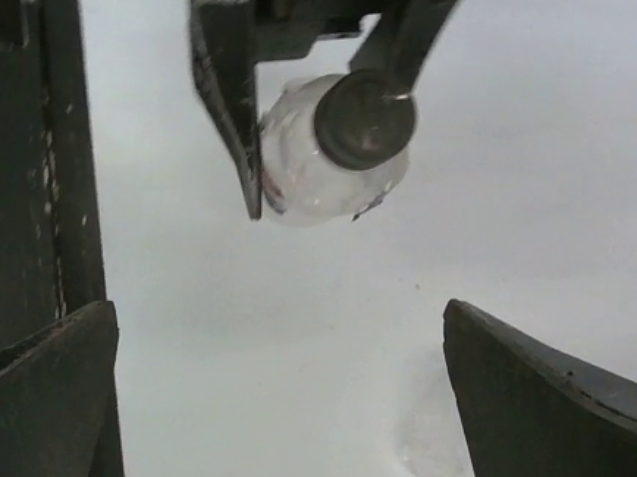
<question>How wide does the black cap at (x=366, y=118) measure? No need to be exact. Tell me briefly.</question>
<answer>Around 3 cm, I'd say.</answer>
